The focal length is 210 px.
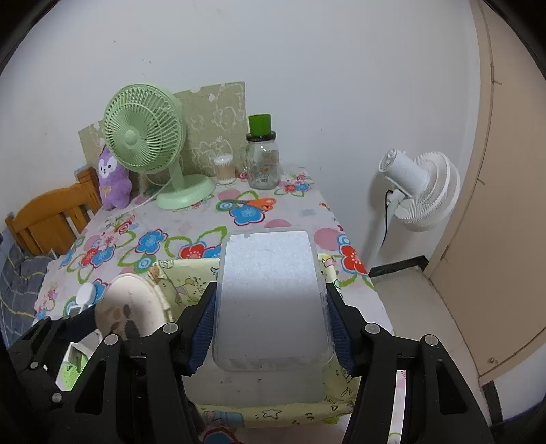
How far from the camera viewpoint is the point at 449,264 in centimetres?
87.4

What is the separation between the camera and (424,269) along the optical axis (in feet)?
3.647

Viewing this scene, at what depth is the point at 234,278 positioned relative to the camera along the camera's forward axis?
108mm

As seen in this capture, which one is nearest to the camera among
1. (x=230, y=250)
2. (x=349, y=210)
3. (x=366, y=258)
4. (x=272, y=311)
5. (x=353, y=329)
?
(x=353, y=329)

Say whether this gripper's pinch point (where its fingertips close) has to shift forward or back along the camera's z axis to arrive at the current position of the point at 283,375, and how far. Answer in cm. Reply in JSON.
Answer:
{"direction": "forward", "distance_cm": 5.9}

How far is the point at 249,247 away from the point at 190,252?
276 mm

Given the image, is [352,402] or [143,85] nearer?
[352,402]

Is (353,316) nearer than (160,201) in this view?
Yes

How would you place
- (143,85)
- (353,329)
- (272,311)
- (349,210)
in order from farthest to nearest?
(349,210) > (143,85) > (272,311) > (353,329)

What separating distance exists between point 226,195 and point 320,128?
1.154 ft

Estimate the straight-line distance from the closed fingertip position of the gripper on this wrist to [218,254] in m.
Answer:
0.243

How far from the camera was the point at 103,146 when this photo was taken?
480 millimetres

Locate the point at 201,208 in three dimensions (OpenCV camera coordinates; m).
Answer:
(-0.165, -0.060, 0.475)

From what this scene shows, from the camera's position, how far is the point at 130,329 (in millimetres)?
105

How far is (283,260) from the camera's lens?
0.114 m

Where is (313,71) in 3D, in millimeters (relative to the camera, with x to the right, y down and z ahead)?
(120, -463, 460)

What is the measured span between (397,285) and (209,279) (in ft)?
4.021

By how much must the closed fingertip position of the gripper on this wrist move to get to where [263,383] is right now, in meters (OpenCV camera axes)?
(-0.009, 0.123, 0.054)

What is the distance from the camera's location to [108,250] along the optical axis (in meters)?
0.377

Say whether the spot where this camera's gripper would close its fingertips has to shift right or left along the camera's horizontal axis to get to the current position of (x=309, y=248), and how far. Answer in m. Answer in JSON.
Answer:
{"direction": "right", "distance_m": 0.020}

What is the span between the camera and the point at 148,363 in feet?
0.172

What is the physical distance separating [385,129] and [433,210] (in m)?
0.327

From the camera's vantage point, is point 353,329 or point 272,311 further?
point 272,311

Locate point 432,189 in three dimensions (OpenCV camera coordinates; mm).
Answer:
(475, -131, 474)

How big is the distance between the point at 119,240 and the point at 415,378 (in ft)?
1.779

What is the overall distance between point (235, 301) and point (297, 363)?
0.043 m

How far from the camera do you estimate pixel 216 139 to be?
562 mm
